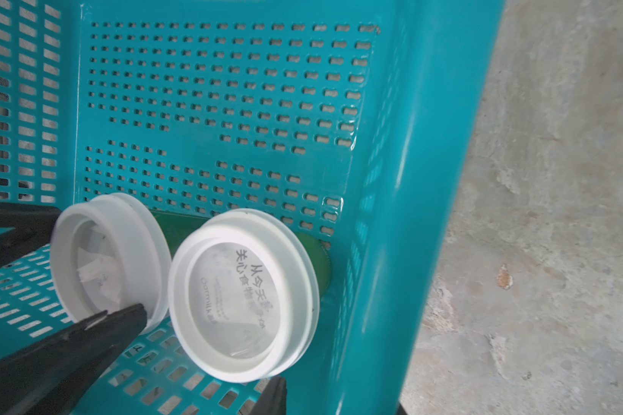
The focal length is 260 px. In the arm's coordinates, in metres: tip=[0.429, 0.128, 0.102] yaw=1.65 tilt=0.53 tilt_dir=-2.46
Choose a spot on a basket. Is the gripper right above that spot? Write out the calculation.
Basket: pixel (297, 109)
Spot straight below the gripper: (367, 312)
Error right in the image ≈ -0.050 m
Error up in the image ≈ 0.133 m
Image right, in the arm's axes = (cos(yaw), sin(yaw)) = (cos(1.65), sin(1.65)) = (-0.079, 0.997)
Image up, in the arm's axes = (-sin(yaw), cos(yaw)) = (-0.997, -0.079)
Move = error right × image right + error up × image up = -0.050 × (-0.079, 0.997) + 0.133 × (-0.997, -0.079) = (-0.129, -0.060) m
Goal = tip + move = (0.429, 0.128) + (-0.129, -0.060) = (0.300, 0.068) m
Length of the move = √((-0.129)² + (-0.060)²) = 0.142 m
Lined up (within 0.02 m)? 0.142 ≥ 0.02, so no
